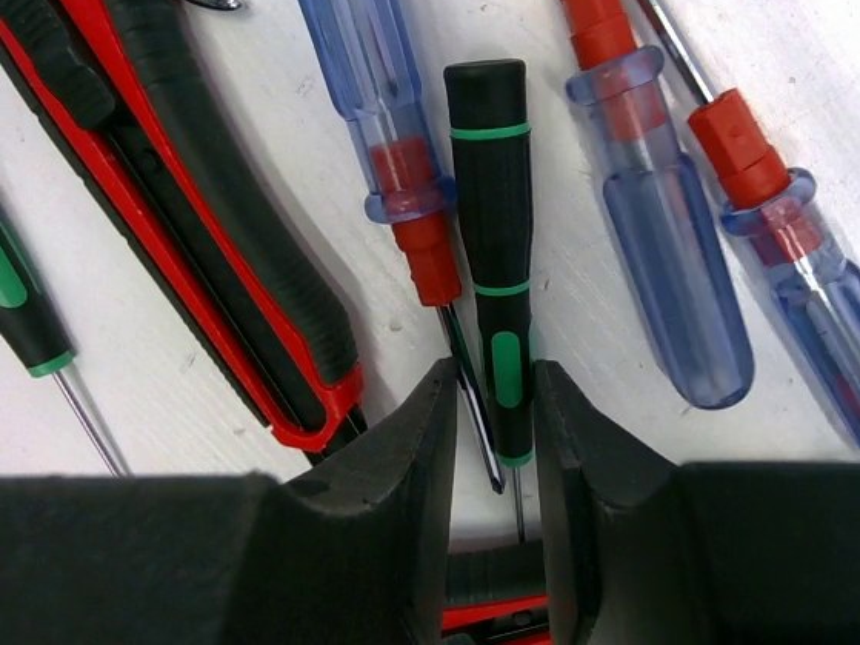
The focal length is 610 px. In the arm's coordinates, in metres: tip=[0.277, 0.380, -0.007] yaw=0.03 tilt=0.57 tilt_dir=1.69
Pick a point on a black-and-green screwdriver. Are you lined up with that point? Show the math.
Black-and-green screwdriver: at (486, 91)
Where the gripper would land: (491, 374)
Offset right in the image: about 0.001 m
Offset up in the image: about 0.066 m
Image right, in the arm's axes = (cos(yaw), sin(yaw)) = (cos(0.03), sin(0.03)) = (1.000, 0.030)
Image up, in the arm's axes = (-sin(yaw), cos(yaw)) = (-0.030, 1.000)
Move = offset right * image right + offset up * image up = 0.001 * (1.000, 0.030) + 0.066 * (-0.030, 1.000) = (-0.001, 0.066) m
New position = tip + move = (0.277, 0.380) + (-0.001, 0.066) = (0.276, 0.446) m
Distance to move = sqrt((-0.001)^2 + 0.066^2) = 0.066 m
Lined up (within 0.02 m)? 0.066 >= 0.02, so no
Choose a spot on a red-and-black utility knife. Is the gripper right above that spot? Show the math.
Red-and-black utility knife: at (100, 59)
Where the gripper would land: (491, 374)
Offset right in the image: about -0.073 m
Offset up in the image: about 0.073 m
Image right, in the arm's axes = (cos(yaw), sin(yaw)) = (cos(0.03), sin(0.03)) = (1.000, 0.030)
Image up, in the arm's axes = (-sin(yaw), cos(yaw)) = (-0.030, 1.000)
Move = offset right * image right + offset up * image up = -0.073 * (1.000, 0.030) + 0.073 * (-0.030, 1.000) = (-0.075, 0.071) m
New position = tip + move = (0.277, 0.380) + (-0.075, 0.071) = (0.202, 0.451) m
Distance to move = sqrt((-0.075)^2 + 0.071^2) = 0.103 m
Lined up (within 0.02 m)? 0.103 >= 0.02, so no
